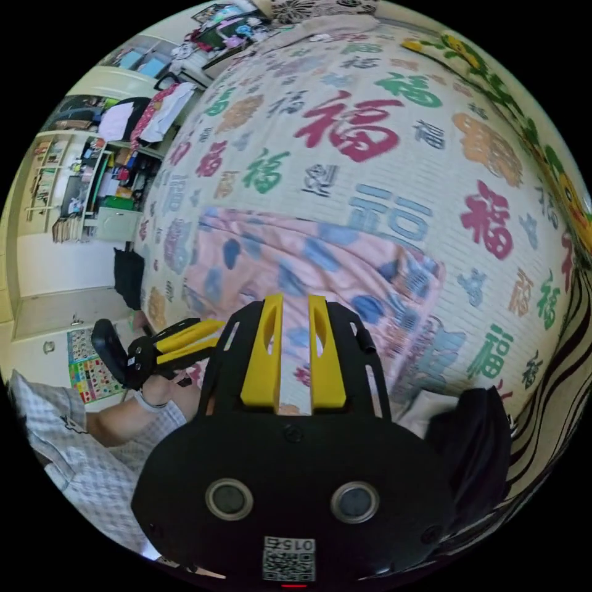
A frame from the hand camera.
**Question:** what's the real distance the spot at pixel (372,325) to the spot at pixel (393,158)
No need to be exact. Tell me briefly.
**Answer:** Straight line: 265mm.

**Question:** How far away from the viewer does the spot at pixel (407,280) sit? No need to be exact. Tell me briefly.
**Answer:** Around 210mm.

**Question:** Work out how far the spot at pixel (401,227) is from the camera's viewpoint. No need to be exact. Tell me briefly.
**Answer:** I'd say 207mm.

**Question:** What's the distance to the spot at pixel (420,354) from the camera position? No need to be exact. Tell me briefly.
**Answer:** The depth is 213mm.

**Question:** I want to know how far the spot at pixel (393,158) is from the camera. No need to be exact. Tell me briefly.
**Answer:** Somewhere near 191mm.

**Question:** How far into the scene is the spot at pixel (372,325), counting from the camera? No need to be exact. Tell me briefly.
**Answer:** That's 237mm.

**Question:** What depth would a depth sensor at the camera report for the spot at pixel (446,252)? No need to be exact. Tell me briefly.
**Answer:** About 185mm from the camera.

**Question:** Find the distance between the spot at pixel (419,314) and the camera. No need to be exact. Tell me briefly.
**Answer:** Around 208mm.

